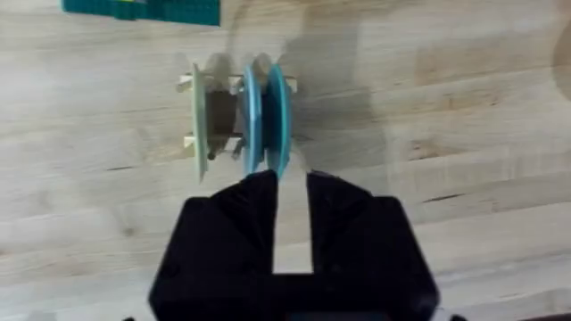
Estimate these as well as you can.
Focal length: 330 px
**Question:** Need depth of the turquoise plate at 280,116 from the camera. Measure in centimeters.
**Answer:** About 26.5 centimeters.

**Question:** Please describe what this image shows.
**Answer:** A black gripper is positioned above a light wooden surface, near a small rack holding several thin, upright plates in pale and blue tones.

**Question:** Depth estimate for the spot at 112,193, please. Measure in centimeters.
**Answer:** About 40.1 centimeters.

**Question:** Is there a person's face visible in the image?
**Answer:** No, there is not.

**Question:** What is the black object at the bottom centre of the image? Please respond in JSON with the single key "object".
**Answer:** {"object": "gripper"}

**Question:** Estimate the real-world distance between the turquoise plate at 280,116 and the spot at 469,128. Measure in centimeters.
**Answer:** About 26.7 centimeters.

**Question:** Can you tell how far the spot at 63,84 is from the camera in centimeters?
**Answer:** About 36.2 centimeters.

